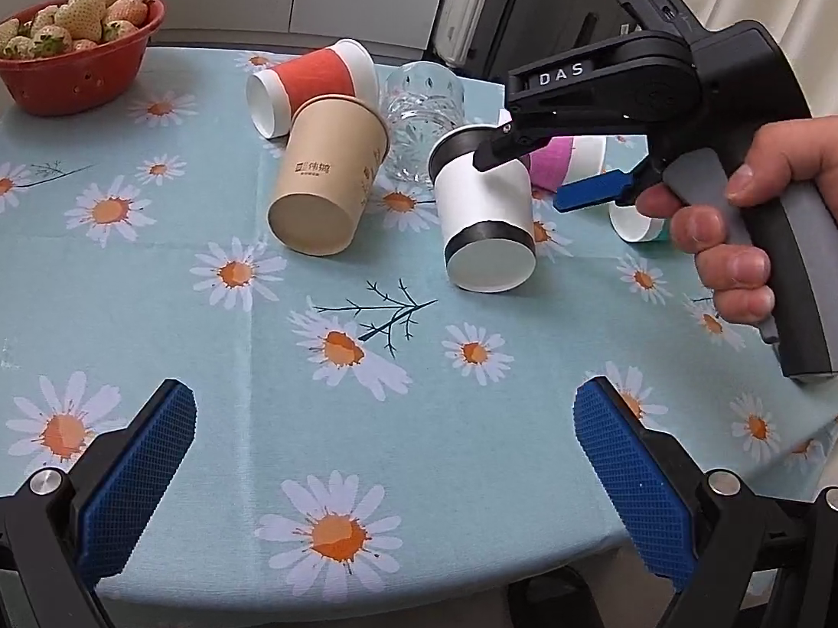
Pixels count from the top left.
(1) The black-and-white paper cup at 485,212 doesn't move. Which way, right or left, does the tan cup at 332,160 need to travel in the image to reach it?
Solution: right
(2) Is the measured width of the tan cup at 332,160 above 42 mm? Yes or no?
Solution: yes
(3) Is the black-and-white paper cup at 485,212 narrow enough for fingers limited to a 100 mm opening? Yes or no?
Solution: yes
